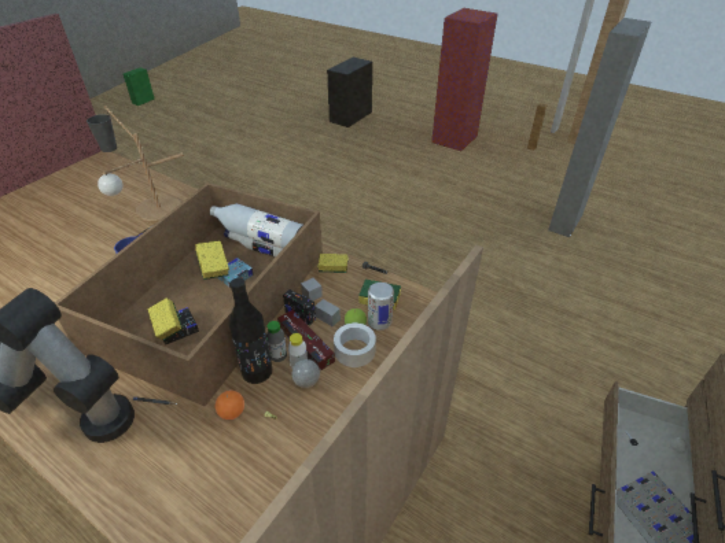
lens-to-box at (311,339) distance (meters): 1.27
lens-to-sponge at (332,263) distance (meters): 1.50
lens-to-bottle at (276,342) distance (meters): 1.21
